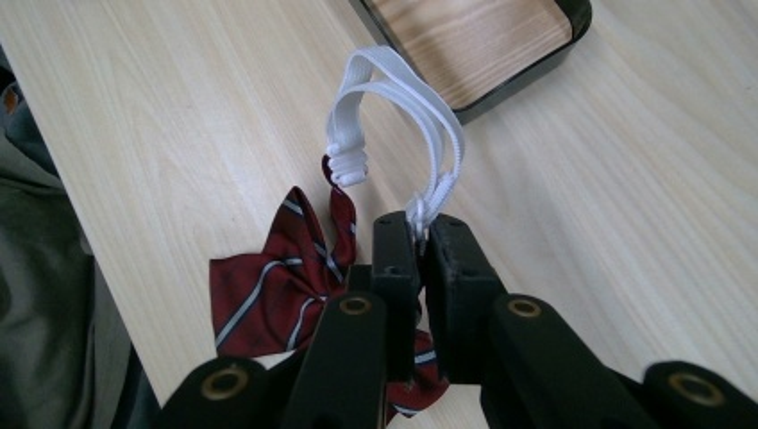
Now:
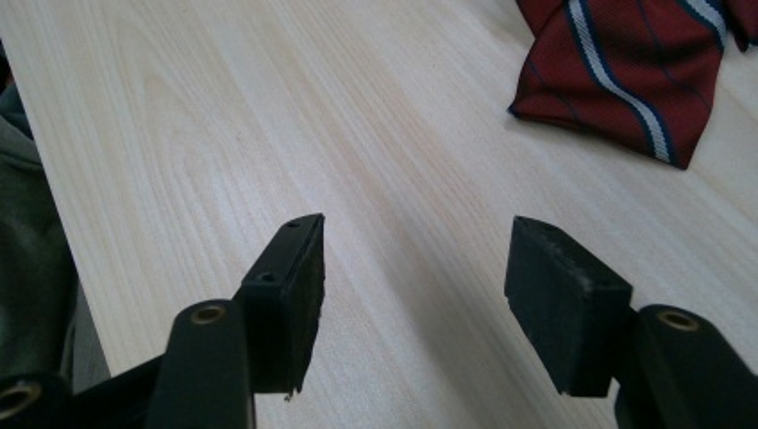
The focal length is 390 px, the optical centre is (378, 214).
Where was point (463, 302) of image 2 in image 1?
hidden
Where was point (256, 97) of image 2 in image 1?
[245, 188]
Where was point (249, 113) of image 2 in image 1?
[240, 200]
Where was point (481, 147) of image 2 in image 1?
hidden
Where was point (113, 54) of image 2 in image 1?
[130, 136]
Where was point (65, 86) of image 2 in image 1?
[91, 158]
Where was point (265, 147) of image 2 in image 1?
[252, 227]
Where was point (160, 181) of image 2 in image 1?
[175, 244]
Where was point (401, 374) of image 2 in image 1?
hidden
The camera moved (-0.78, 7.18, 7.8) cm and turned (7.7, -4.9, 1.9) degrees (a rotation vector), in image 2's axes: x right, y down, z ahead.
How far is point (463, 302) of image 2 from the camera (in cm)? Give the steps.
Match in image 1: hidden, so can't triangulate
Depth ≈ 13.5 cm
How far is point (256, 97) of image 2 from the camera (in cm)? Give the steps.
Match in image 1: (245, 188)
Lens distortion: small
Without the rotation = (245, 188) rotated by (-7.7, 4.9, -1.9) degrees = (281, 244)
Parallax in y = 244 - 97 = 147 px
Pixels from centre = 244 - 214 = 30 px
Depth = (focal length × move down - pixels from centre × move ahead) / parallax = (390 × 7.18 - 30 × 7.8) / 147 = (2800.2 - 234) / 147 = 2566.2 / 147 = 17.5 cm
